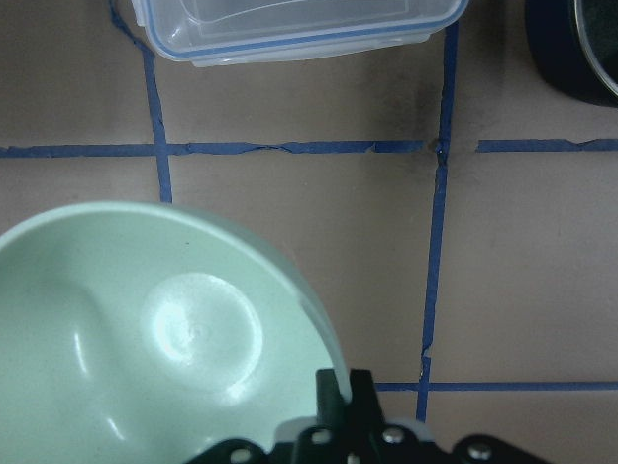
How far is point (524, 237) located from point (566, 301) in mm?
80

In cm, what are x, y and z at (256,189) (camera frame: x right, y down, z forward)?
(-4.6, -3.6, 39.5)

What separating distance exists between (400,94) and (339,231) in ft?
0.411

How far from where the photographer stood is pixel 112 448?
0.612 feet

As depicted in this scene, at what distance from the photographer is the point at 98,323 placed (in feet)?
0.617

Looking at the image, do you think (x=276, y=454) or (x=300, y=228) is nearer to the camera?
(x=276, y=454)

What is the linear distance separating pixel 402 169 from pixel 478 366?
0.213 meters

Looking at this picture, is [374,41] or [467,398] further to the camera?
[467,398]

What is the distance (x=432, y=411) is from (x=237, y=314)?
0.350 meters

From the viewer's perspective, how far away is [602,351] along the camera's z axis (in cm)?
43.8

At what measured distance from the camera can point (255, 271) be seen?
0.173m

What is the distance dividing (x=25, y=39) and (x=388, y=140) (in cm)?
30.1

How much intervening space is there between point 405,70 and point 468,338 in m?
0.254

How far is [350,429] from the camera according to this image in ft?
0.399

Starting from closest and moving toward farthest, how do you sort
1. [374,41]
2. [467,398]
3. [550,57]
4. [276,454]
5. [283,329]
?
[276,454] < [283,329] < [374,41] < [550,57] < [467,398]

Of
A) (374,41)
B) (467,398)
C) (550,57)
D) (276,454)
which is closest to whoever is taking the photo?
(276,454)

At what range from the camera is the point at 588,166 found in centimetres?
38.0

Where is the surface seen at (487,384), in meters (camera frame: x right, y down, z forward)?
(0.178, 0.151, 0.454)

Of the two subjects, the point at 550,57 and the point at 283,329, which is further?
the point at 550,57

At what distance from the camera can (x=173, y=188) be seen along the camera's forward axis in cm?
39.8

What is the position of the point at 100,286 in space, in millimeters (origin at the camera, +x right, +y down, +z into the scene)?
(-82, 21, 181)

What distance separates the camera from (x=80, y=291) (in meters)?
0.178

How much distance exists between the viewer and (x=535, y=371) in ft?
1.467
